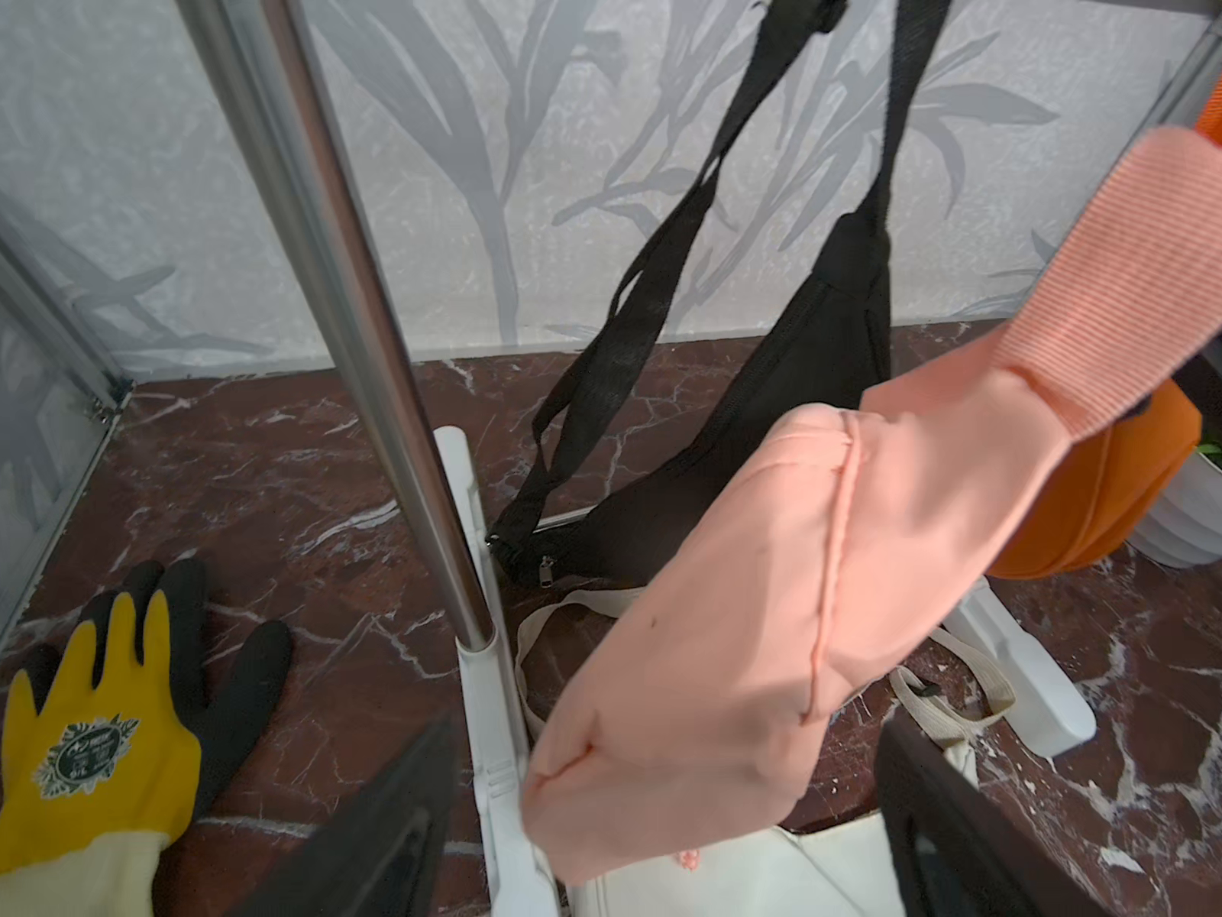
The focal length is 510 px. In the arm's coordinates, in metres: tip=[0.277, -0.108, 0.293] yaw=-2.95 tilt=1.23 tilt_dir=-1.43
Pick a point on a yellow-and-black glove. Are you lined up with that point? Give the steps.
Yellow-and-black glove: at (122, 756)
Where the gripper would land if lowered vertically: (637, 813)
Error right in the image ≈ -0.273 m
Error up in the image ≈ 0.055 m
Image right, in the arm's axes = (cos(yaw), sin(yaw)) = (cos(-2.95), sin(-2.95)) = (-0.982, -0.190)
Image up, in the arm's axes = (-sin(yaw), cos(yaw)) = (0.190, -0.982)
Move = error right × image right + error up × image up = -0.273 × (-0.982, -0.190) + 0.055 × (0.190, -0.982) = (0.279, -0.002) m
New position = tip + move = (0.277, -0.108) + (0.279, -0.002) = (0.556, -0.110) m
Length of the move = √(0.279² + (-0.002)²) = 0.279 m
Lined up (within 0.02 m)? 0.279 ≥ 0.02, so no
